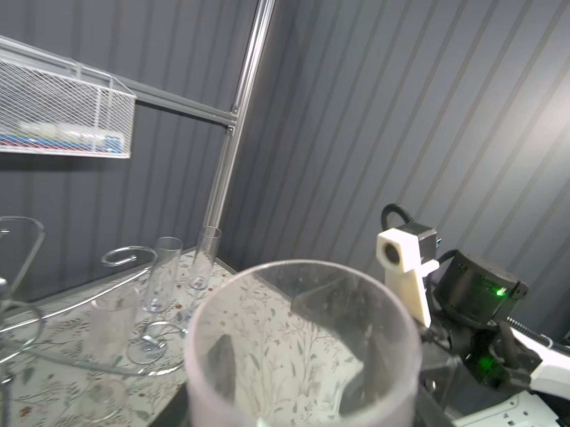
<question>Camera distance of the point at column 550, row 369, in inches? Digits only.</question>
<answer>10.6</answer>
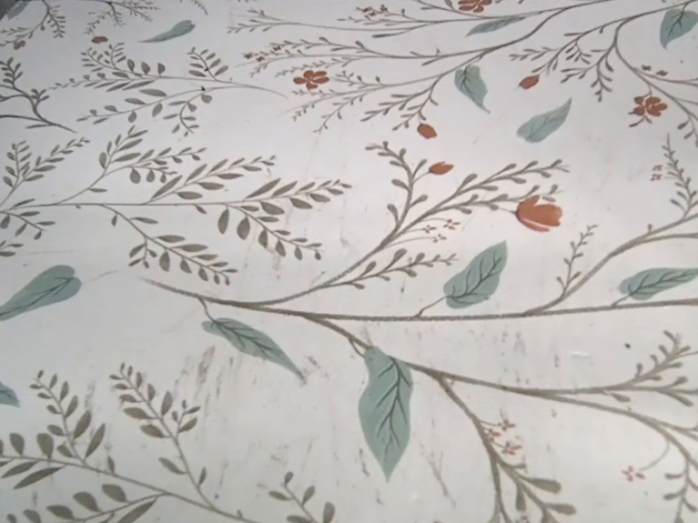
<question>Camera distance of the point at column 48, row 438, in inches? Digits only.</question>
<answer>7.0</answer>
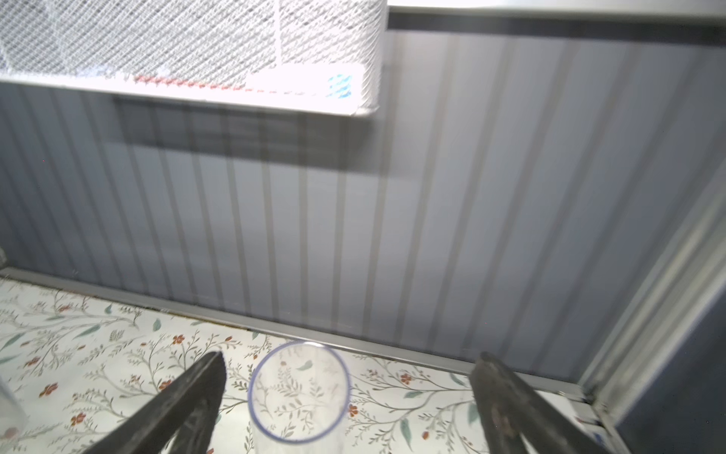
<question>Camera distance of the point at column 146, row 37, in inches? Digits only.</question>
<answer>9.0</answer>
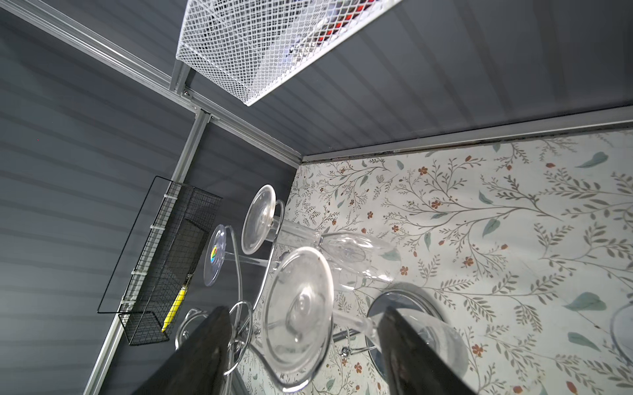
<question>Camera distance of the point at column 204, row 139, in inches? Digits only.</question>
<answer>28.6</answer>
